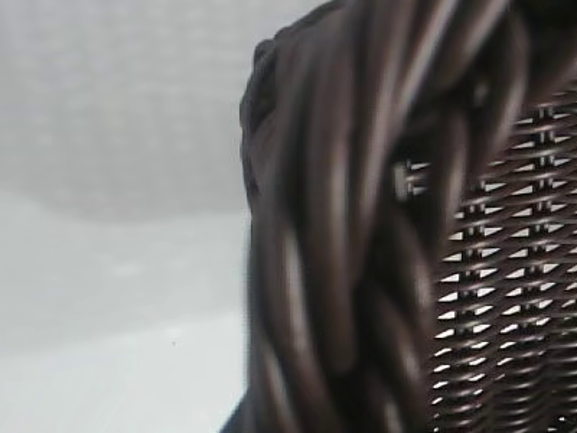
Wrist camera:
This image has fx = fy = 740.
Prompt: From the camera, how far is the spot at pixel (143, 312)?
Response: Around 28.4 cm.

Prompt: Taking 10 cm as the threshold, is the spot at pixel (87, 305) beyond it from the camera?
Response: yes

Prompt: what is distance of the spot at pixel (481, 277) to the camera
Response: 21.4 cm, roughly.

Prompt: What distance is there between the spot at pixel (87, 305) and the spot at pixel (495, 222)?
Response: Close to 15.0 cm.

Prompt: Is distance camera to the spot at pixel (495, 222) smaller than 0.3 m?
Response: yes

